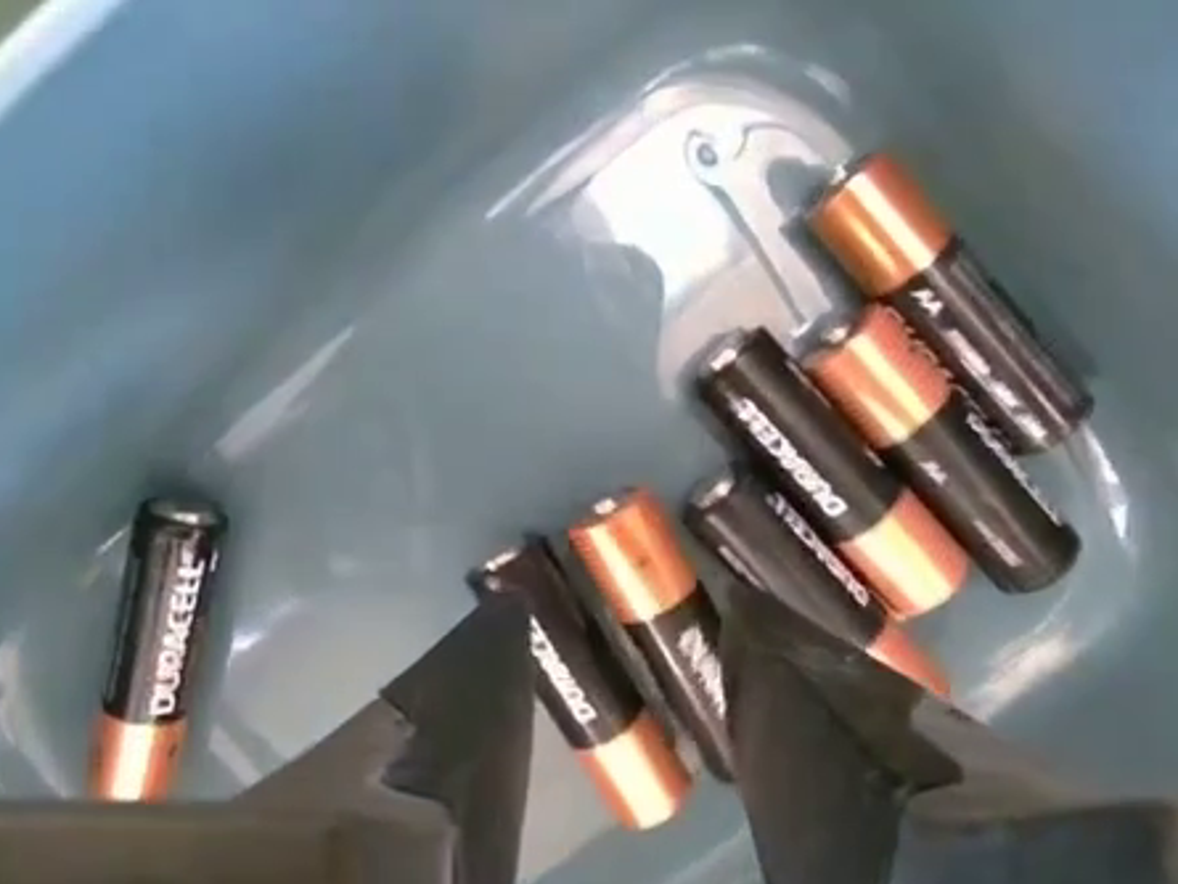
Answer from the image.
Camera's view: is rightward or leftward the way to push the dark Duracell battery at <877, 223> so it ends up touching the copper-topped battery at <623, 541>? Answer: leftward
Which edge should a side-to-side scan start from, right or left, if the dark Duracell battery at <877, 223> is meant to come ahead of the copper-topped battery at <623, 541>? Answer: right
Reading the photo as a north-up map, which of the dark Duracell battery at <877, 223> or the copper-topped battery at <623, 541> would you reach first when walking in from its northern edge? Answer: the dark Duracell battery
